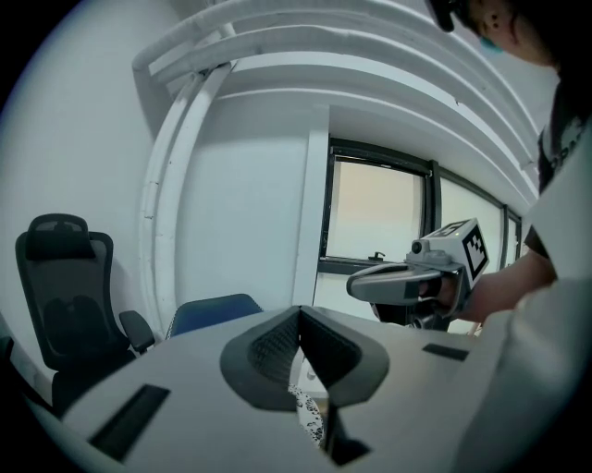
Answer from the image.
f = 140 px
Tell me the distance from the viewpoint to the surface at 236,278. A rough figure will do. 54 cm
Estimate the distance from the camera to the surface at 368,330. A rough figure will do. 6 cm
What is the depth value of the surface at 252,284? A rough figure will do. 53 cm
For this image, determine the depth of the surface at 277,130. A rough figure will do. 51 cm
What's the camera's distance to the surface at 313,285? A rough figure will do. 51 cm
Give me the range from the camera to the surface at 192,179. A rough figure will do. 54 cm
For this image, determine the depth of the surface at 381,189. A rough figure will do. 66 cm
